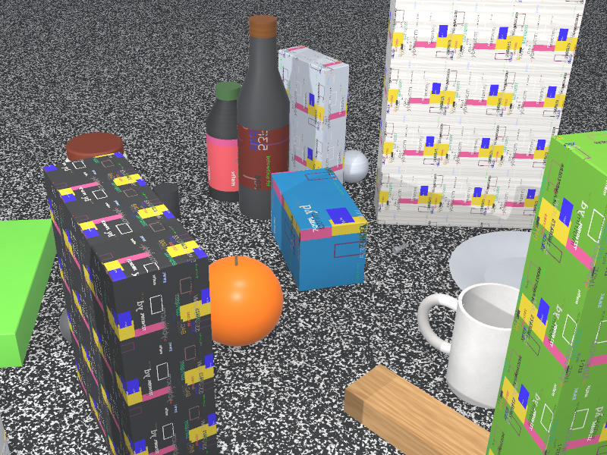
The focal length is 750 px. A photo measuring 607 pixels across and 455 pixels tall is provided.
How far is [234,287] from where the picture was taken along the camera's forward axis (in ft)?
2.124

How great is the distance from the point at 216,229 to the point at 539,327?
1.653ft

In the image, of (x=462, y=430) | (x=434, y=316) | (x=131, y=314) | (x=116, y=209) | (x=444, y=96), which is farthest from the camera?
(x=444, y=96)

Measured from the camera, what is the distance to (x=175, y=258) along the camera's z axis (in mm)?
436

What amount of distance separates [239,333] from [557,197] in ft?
1.104

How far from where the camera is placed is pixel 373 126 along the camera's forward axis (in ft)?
3.771

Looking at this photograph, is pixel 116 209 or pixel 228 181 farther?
pixel 228 181

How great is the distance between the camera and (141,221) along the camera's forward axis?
0.472 metres

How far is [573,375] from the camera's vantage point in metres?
0.411

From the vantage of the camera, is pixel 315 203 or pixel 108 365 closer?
pixel 108 365

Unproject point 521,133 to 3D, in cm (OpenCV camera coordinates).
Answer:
(24.0, -10.4, 82.7)

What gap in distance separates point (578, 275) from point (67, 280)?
364mm

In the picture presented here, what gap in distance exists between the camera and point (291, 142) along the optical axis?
95.2 cm

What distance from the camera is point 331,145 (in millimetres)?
909

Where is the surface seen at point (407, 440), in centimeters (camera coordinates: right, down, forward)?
(7.9, 16.4, 57.5)

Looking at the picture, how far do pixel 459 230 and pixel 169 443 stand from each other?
492mm

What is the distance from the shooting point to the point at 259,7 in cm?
175.4
